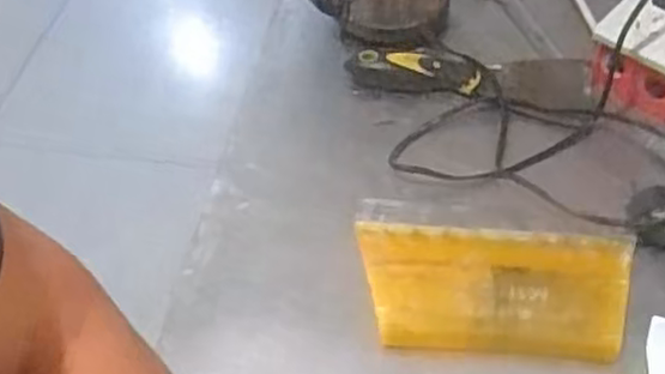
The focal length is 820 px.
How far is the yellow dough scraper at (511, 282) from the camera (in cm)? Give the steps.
Opposite edges: (363, 270), (630, 289)
Physical span: about 17.6 cm
Span in pixels = sqrt((630 - 363)^2 + (289 - 270)^2) = 268 px
Depth = focal length * physical span / span in pixels = 820 * 17.6 / 268 = 53.9 cm
